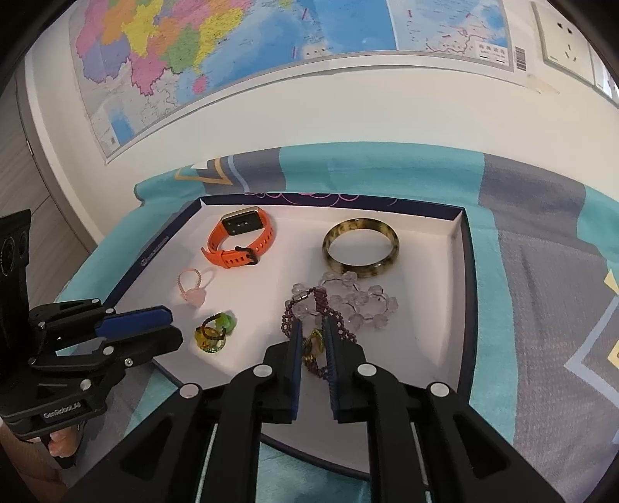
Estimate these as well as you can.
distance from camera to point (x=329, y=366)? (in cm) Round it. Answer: 8
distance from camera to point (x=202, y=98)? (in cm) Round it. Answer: 26
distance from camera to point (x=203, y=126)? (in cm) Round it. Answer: 30
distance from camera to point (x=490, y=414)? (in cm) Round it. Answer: 8
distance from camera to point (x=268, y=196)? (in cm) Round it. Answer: 23
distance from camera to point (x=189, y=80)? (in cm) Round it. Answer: 24
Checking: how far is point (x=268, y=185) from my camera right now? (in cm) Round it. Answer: 32
